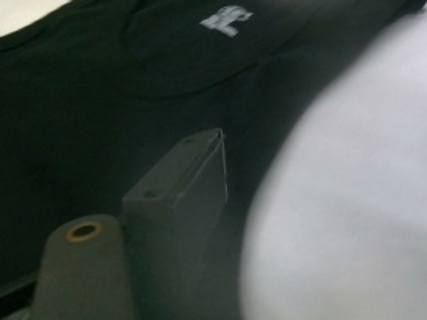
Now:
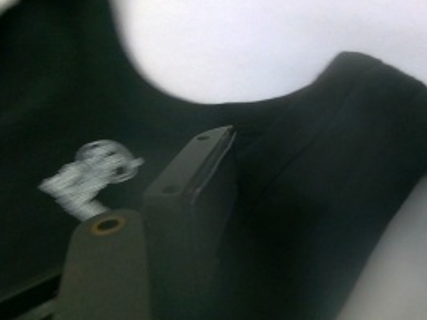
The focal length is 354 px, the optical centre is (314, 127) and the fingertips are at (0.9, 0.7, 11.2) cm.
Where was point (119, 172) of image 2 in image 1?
[241, 17]
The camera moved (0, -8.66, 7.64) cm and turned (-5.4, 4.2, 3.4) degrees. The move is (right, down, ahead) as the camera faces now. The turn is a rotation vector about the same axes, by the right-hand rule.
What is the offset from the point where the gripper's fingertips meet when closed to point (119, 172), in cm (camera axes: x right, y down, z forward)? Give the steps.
Match in image 1: (241, 17)
Lens distortion: small
Corrected for the turn = (241, 17) rotated by (5.4, -4.2, -3.4) degrees = (203, -18)
Shift in y = -18 − 172 = -190 px
Pixels from centre = -18 − 127 = -145 px
Depth = (focal length × move down − pixels from centre × move ahead) ÷ shift = (354 × (-8.66) − (-145) × 7.64) ÷ (-190) = (-3065.64 − (-1107.8)) ÷ (-190) = -1957.84 ÷ (-190) = 10.3 cm
Right of the camera = (x − centre x) × depth ÷ focal length = (119 − 314) × 10.3 ÷ 354 = -5.7 cm
Down from the camera = (y − centre y) × depth ÷ focal length = (172 − 127) × 10.3 ÷ 354 = 1.3 cm
Offset = (right, down, depth) − fingertips = (-5.7, 1.3, 10.3) − (0.9, 0.7, 11.2) = (-6.6, 0.6, -0.9) cm
If I closed now, would that point be between the fingertips? no
